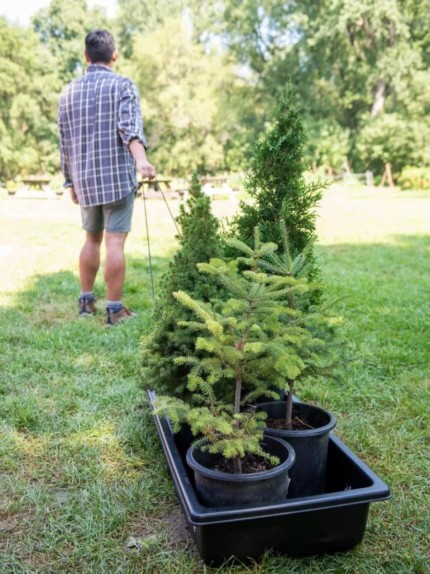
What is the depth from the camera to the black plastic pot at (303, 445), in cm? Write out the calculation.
Edge pixels: (296, 401), (296, 497)
Actual span across the line of sight ≈ 34.7 cm
Span in the image = 497 - 401 = 96 px
Focal length ≈ 500 px
Distance = focal length · actual span / span in the image = 500 · 34.7 / 96 = 180.7 cm
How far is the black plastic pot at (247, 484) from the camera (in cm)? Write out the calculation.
Edge pixels: (188, 466), (295, 455)
Actual span across the line of sight ≈ 33.3 cm
Span in the image = √((295 - 188)² + (466 - 455)²) = 108 px
Distance = focal length · actual span / span in the image = 500 · 33.3 / 108 = 154.2 cm
